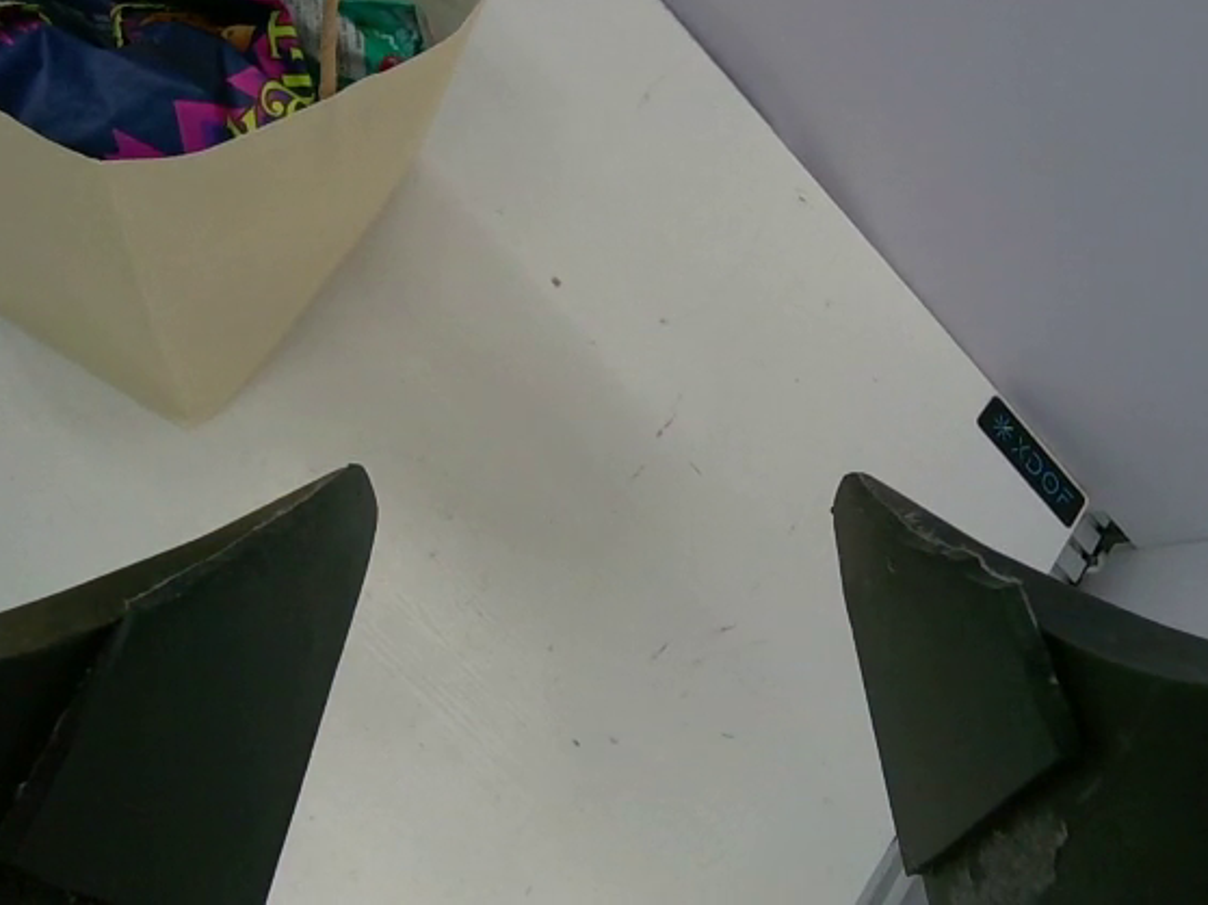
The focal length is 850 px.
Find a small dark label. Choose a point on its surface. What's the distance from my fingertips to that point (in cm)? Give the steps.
Where the fingertips would meet: pixel (603, 492), depth ≈ 14.9 cm
Small dark label: pixel (996, 418), depth ≈ 63.5 cm
Ahead = object depth - fingertip depth = 63.5 - 14.9 = 48.6 cm
Right of the fingertips ≈ 27.5 cm
Down from the fingertips ≈ -0.1 cm
Total distance = sqrt(ahead^2 + right^2 + down^2) = sqrt(48.6^2 + 27.5^2 + (-0.1)^2) = 55.8 cm
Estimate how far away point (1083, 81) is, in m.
0.468
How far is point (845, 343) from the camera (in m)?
0.599
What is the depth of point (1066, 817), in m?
0.074
